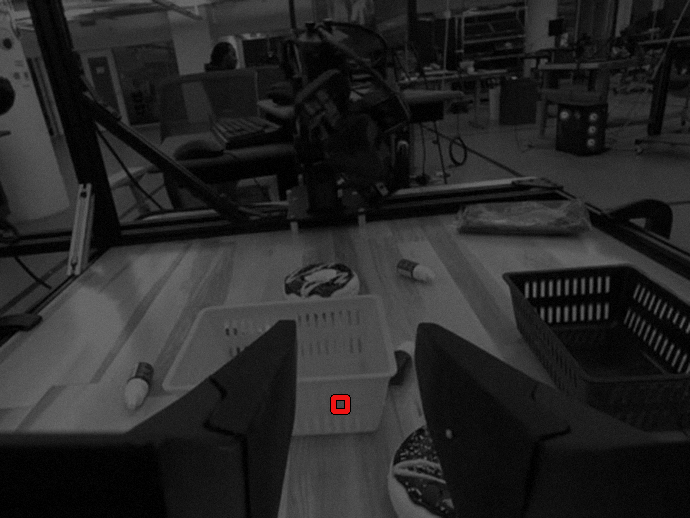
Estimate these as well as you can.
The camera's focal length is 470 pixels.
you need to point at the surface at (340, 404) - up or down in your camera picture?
down

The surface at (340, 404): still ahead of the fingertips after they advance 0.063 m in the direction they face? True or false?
True.

